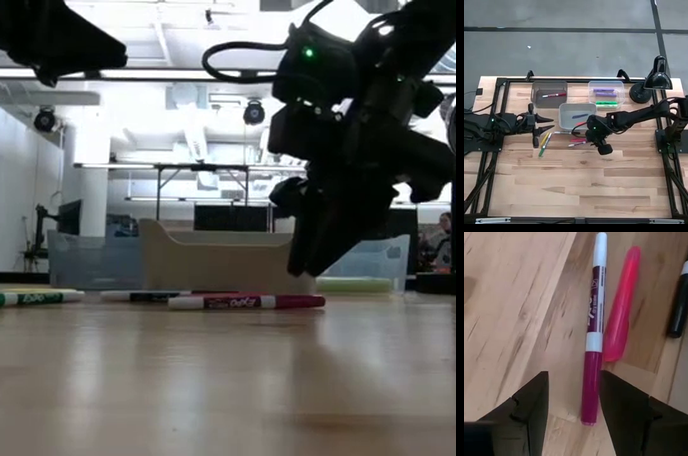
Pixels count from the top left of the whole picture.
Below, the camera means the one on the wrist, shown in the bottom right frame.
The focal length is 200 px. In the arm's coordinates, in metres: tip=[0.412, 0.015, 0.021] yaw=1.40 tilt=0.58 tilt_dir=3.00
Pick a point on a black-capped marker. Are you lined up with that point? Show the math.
Black-capped marker: pixel (685, 282)
Going straight down, the gripper lands at: (573, 380)
Gap right in the picture ≈ 0.080 m
Gap up in the picture ≈ 0.069 m
Picture right, in the arm's axes = (cos(yaw), sin(yaw)) = (cos(1.40), sin(1.40)) = (0.170, 0.985)
Picture up, in the arm's axes = (-sin(yaw), cos(yaw)) = (-0.985, 0.170)
Move = gap right × picture right + gap up × picture up = 0.080 × (0.170, 0.985) + 0.069 × (-0.985, 0.170) = (-0.054, 0.091) m
Target = tip + move = (0.412, 0.015) + (-0.054, 0.091) = (0.358, 0.106) m
Length of the move = √((-0.054)² + 0.091²) = 0.106 m
Lined up (within 0.02 m)? 0.106 ≥ 0.02, so no
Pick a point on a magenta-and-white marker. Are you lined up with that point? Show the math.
Magenta-and-white marker: pixel (591, 338)
Going straight down, the gripper lands at: (573, 380)
Gap right in the picture ≈ 0.012 m
Gap up in the picture ≈ 0.027 m
Picture right, in the arm's axes = (cos(yaw), sin(yaw)) = (cos(1.40), sin(1.40)) = (0.170, 0.985)
Picture up, in the arm's axes = (-sin(yaw), cos(yaw)) = (-0.985, 0.170)
Move = gap right × picture right + gap up × picture up = 0.012 × (0.170, 0.985) + 0.027 × (-0.985, 0.170) = (-0.025, 0.016) m
Target = tip + move = (0.412, 0.015) + (-0.025, 0.016) = (0.387, 0.031) m
Length of the move = √((-0.025)² + 0.016²) = 0.030 m
Lined up (within 0.02 m)? 0.030 ≥ 0.02, so no
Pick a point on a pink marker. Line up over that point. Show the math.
Pink marker: pixel (621, 303)
Going straight down, the gripper lands at: (573, 380)
Gap right in the picture ≈ 0.033 m
Gap up in the picture ≈ 0.052 m
Picture right, in the arm's axes = (cos(yaw), sin(yaw)) = (cos(1.40), sin(1.40)) = (0.170, 0.985)
Picture up, in the arm's axes = (-sin(yaw), cos(yaw)) = (-0.985, 0.170)
Move = gap right × picture right + gap up × picture up = 0.033 × (0.170, 0.985) + 0.052 × (-0.985, 0.170) = (-0.046, 0.041) m
Target = tip + move = (0.412, 0.015) + (-0.046, 0.041) = (0.366, 0.056) m
Length of the move = √((-0.046)² + 0.041²) = 0.062 m
Lined up already (within 0.02 m)? 0.062 ≥ 0.02, so no
